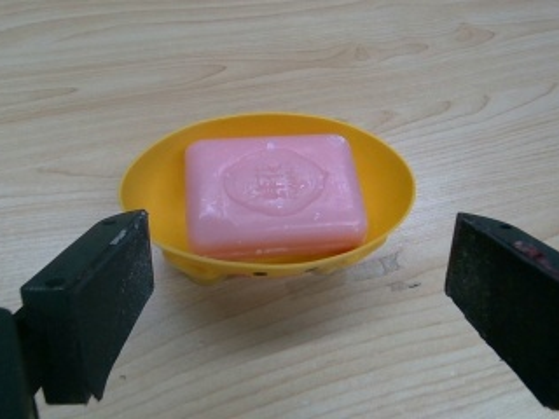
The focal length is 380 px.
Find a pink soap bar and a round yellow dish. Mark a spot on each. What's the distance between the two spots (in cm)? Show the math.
Pink soap bar: pixel (273, 194), depth ≈ 16.0 cm
Round yellow dish: pixel (152, 185), depth ≈ 16.9 cm
Offset in the image plane ≈ 5.4 cm
Depth offset = 16.9 − 16.0 = 0.9 cm
Straight-line distance = √(offset in the image plane² + depth offset²) = √(5.4² + 0.9²) = 5.5 cm
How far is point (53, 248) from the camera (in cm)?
19.5
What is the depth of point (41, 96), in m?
0.238
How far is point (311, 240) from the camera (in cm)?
15.7
